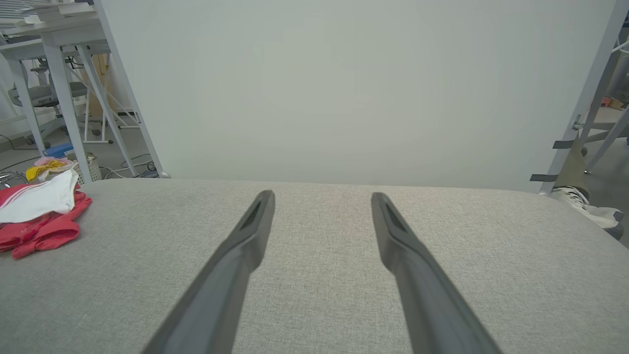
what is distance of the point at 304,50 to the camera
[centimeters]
The point at 304,50 is at a depth of 56.9 cm.
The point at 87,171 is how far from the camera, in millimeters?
In this image, the depth of the point at 87,171 is roughly 1110 mm.
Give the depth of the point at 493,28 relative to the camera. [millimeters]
The point at 493,28 has a depth from the camera of 477 mm.
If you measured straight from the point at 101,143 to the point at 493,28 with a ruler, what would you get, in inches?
A string stretched from the point at 101,143 to the point at 493,28 would measure 108.1 in.
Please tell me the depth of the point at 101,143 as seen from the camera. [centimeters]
The estimated depth of the point at 101,143 from the camera is 207.0 cm.
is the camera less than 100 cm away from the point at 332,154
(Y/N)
Y.
